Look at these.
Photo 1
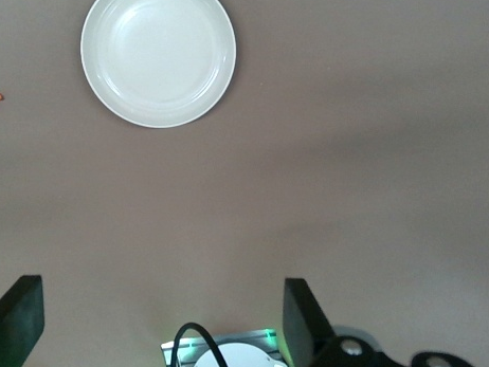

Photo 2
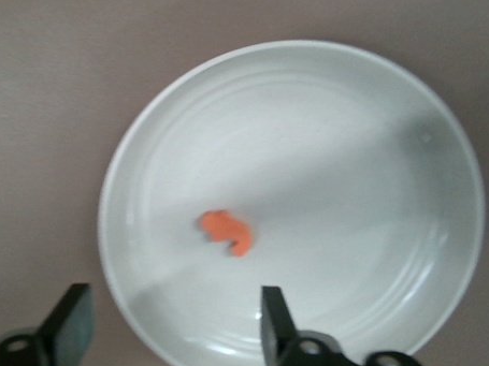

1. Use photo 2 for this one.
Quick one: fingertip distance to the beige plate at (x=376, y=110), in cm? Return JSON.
{"estimate_cm": 14.0}
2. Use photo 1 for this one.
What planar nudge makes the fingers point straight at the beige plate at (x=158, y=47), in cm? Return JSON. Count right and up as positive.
{"right_cm": -3.3, "up_cm": 13.4}
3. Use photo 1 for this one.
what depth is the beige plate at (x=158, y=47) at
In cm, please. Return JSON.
{"estimate_cm": 54.2}
